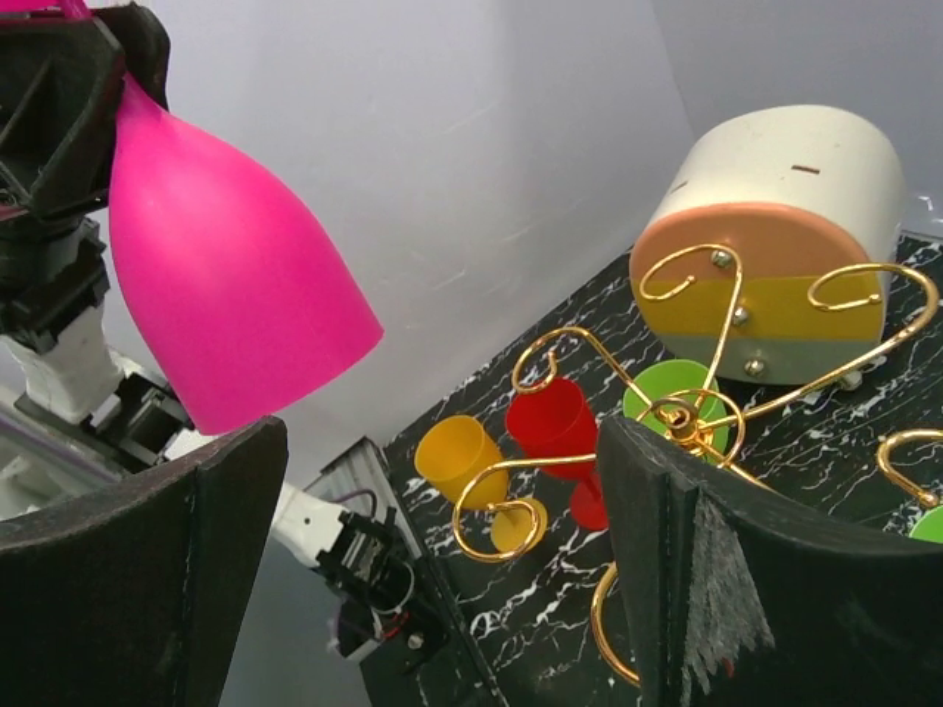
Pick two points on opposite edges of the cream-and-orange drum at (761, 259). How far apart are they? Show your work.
Physical size ≈ 27.8 cm
Edges: (742, 378), (787, 107)
Size in pixels = sqrt((787 - 742)^2 + (378 - 107)^2) = 275 px
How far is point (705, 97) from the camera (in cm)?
87.7
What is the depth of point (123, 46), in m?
0.19
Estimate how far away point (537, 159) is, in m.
0.87
